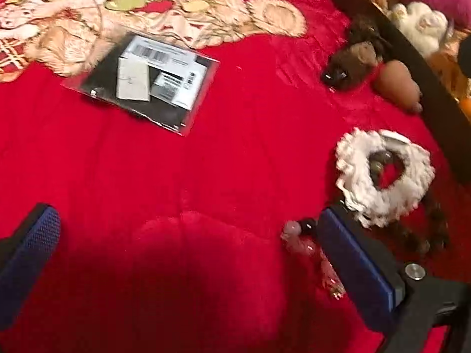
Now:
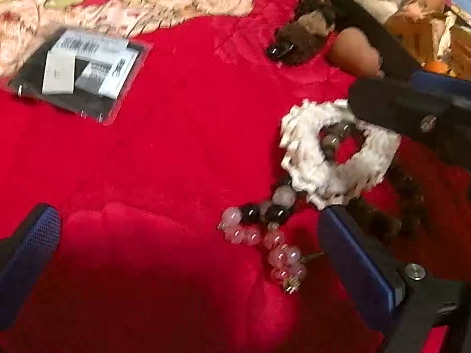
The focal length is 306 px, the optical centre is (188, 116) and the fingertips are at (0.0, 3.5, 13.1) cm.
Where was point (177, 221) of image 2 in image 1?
[247, 231]
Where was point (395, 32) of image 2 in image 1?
[436, 67]
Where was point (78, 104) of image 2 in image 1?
[153, 113]
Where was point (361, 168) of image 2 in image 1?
[401, 194]
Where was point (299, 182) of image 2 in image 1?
[352, 202]
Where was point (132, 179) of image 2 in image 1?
[206, 189]
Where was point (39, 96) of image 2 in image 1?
[112, 100]
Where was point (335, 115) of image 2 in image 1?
[380, 143]
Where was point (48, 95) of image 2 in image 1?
[123, 101]
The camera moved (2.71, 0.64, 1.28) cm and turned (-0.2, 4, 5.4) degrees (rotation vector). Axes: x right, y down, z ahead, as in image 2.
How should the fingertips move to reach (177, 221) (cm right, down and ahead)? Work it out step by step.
In image 1: (247, 231)
Lens distortion: too large to triangulate
Depth ≈ 12.3 cm
Right of the camera ≈ -0.5 cm
Down from the camera ≈ 4.4 cm
From the fingertips = (right, down, depth) - fingertips = (-0.5, 4.4, 12.3) - (0.0, 3.5, 13.1) = (-0.5, 0.9, -0.8) cm
Between the fingers? yes
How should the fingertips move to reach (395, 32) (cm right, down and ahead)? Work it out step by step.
In image 1: (436, 67)
Lens distortion: too large to triangulate
Depth ≈ 19.5 cm
Right of the camera ≈ 16.3 cm
Down from the camera ≈ -6.6 cm
From the fingertips = (right, down, depth) - fingertips = (16.3, -6.6, 19.5) - (0.0, 3.5, 13.1) = (16.3, -10.1, 6.4) cm
Between the fingers? no
